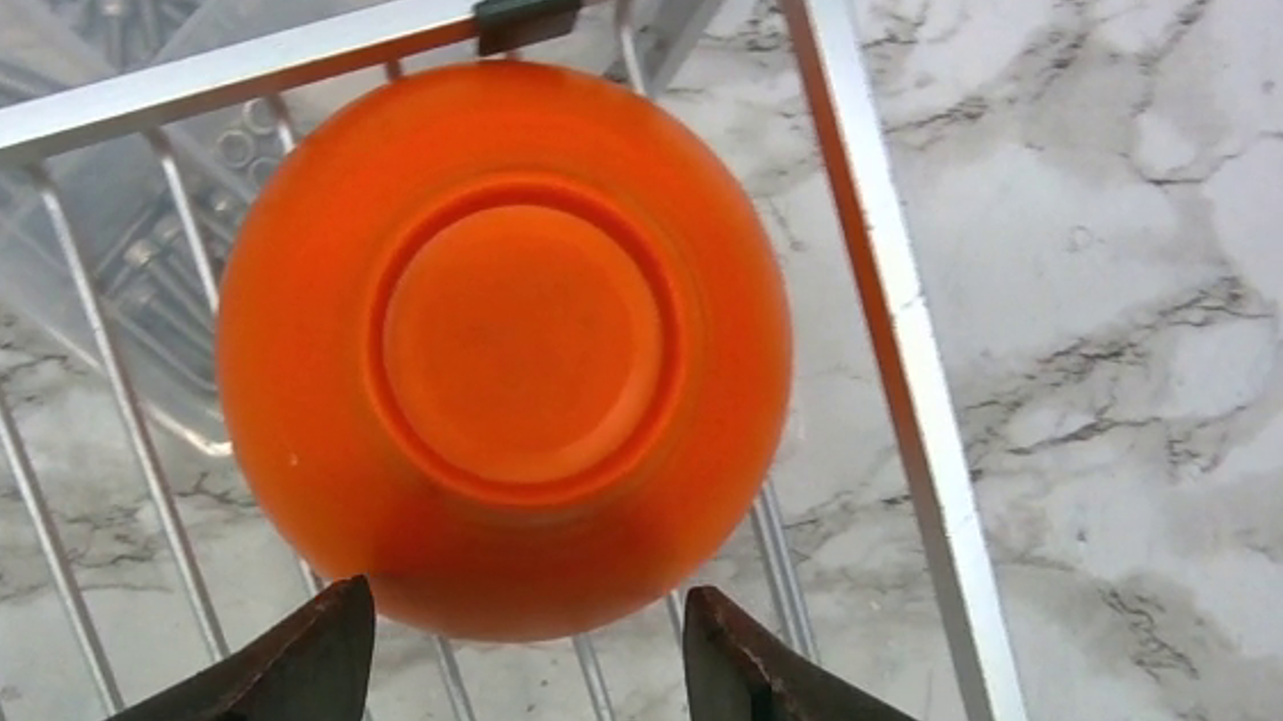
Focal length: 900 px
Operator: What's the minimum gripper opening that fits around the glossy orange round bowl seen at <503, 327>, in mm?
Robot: 94
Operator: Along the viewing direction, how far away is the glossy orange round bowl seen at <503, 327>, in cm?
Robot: 12.7
